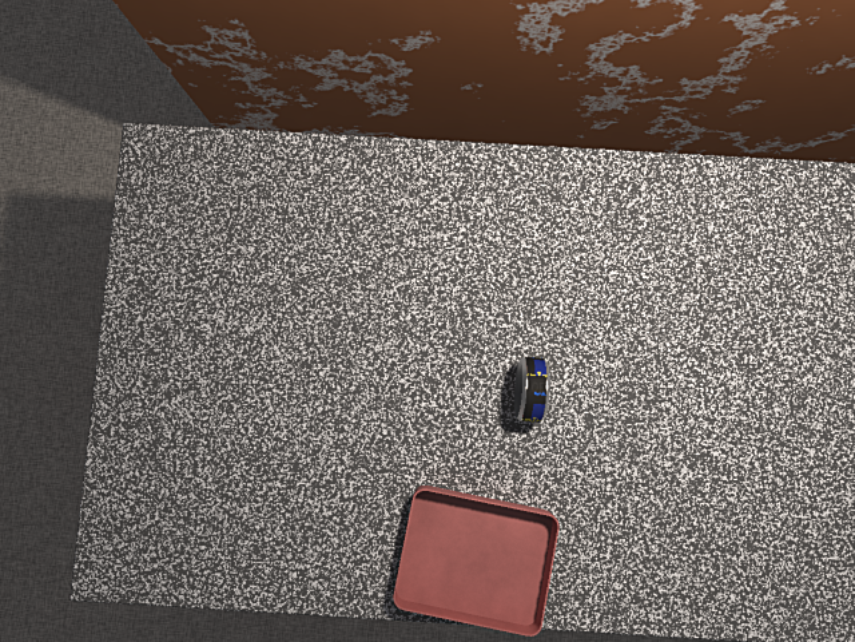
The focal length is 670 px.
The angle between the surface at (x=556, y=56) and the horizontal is 90 degrees.
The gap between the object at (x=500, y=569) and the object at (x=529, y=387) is 111 millimeters.
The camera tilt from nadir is 6 degrees.
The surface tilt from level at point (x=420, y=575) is 0 degrees.
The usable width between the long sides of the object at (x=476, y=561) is 151 millimeters.
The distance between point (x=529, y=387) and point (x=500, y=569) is 258 millimeters.
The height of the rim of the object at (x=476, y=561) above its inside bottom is 35 millimeters.
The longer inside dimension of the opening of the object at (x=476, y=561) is 191 millimeters.
